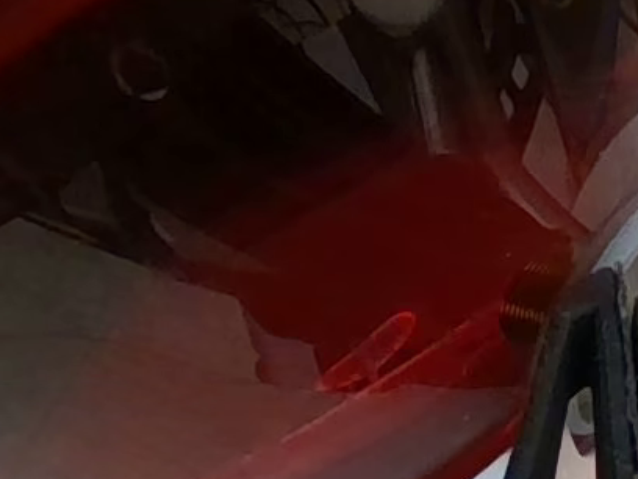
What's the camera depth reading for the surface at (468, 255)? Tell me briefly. Approximately 0.116 m.
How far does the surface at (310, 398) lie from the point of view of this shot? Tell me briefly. Around 0.118 m.
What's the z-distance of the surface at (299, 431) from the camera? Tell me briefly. Close to 0.121 m.
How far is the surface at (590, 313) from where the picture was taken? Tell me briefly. It's roughly 0.116 m from the lens.
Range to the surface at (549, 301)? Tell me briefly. 0.123 m from the camera.
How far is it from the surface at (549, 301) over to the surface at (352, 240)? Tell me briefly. 0.030 m or so.
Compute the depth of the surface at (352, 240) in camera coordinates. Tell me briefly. About 0.108 m.
